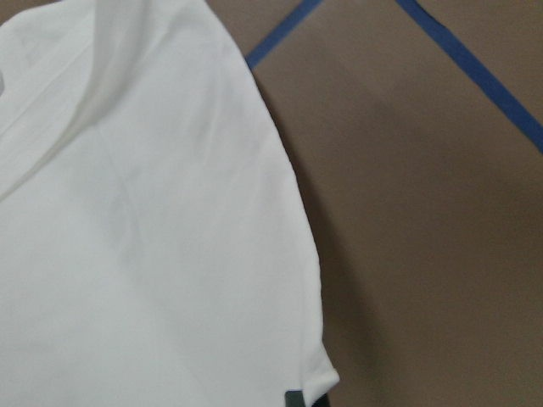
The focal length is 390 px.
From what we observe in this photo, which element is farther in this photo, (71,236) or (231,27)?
(71,236)

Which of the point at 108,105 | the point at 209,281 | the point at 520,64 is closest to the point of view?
the point at 520,64

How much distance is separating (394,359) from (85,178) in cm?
25.3

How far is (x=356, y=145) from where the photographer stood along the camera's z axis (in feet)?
0.81

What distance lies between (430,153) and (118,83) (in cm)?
22.2

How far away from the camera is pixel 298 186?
0.26 m

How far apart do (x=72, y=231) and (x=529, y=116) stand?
31.6cm

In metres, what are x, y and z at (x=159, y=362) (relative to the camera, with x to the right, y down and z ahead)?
(-0.081, 0.115, 0.281)

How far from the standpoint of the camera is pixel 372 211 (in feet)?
0.80

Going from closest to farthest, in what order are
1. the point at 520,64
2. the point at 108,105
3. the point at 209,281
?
the point at 520,64 < the point at 209,281 < the point at 108,105

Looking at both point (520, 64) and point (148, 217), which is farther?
point (148, 217)

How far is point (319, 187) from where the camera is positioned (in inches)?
9.96

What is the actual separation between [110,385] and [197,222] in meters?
0.14

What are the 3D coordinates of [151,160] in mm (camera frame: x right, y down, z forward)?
(-86, -30, 279)

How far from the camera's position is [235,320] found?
0.26 meters

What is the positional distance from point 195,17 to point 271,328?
21.5cm

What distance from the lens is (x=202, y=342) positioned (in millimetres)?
268

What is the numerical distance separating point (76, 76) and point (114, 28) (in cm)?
4.6

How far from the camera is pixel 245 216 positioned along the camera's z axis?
258 mm

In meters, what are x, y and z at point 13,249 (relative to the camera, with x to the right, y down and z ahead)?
(-0.210, 0.039, 0.318)

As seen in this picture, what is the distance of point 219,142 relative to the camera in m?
0.27

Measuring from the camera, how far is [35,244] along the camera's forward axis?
0.31 metres

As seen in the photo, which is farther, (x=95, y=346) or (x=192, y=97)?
(x=95, y=346)
